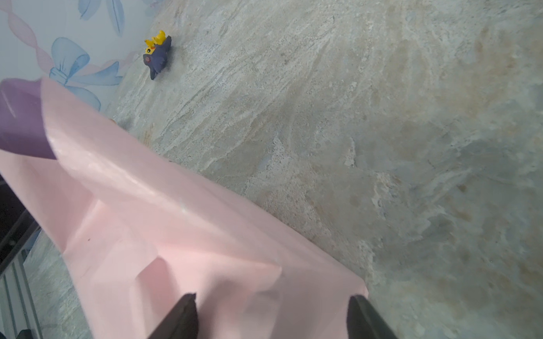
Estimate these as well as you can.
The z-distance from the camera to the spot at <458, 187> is 7.0 inches.
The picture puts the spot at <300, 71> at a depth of 11.1 inches.
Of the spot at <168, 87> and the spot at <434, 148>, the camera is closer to the spot at <434, 148>.
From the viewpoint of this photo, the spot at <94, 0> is 20.6 inches away.
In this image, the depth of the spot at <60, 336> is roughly 14.5 inches.
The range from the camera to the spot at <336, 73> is 10.1 inches.
